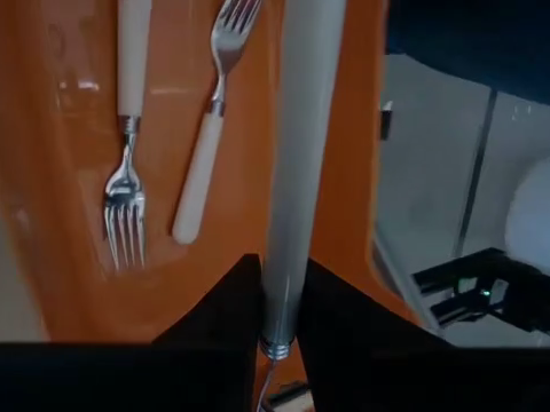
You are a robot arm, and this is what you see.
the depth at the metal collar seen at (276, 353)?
Approximately 89 millimeters.

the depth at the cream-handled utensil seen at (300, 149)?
Approximately 71 millimeters.

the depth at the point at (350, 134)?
Approximately 233 millimeters.

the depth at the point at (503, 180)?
Approximately 2019 millimeters.

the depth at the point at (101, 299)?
Approximately 221 millimeters.

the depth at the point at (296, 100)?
Approximately 67 millimeters.

